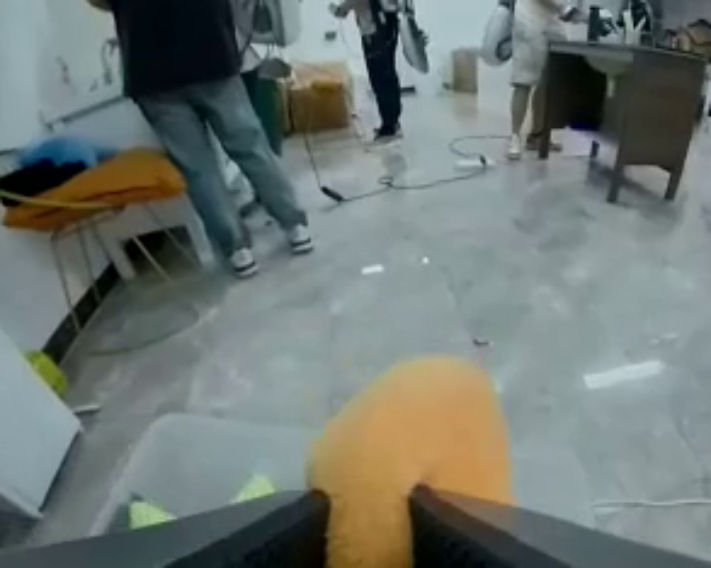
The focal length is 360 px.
the point at column 370, row 484 observed depth (millimeters):
95
the point at column 180, row 207 camera depth (millimeters):
1489
relative depth the point at column 345, row 375 wrt the point at column 406, row 525 (millimeters):
885
